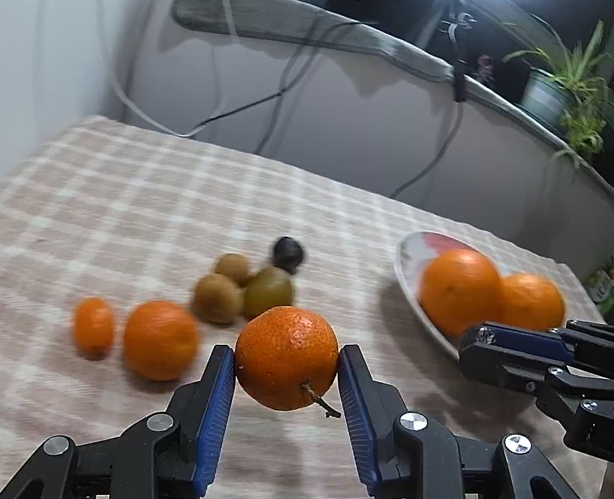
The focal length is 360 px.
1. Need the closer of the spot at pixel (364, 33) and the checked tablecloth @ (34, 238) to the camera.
The checked tablecloth @ (34, 238)
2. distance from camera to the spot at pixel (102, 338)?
14.4 centimetres
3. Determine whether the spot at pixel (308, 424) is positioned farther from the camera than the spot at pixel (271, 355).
Yes
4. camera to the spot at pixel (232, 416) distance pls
15.5 centimetres
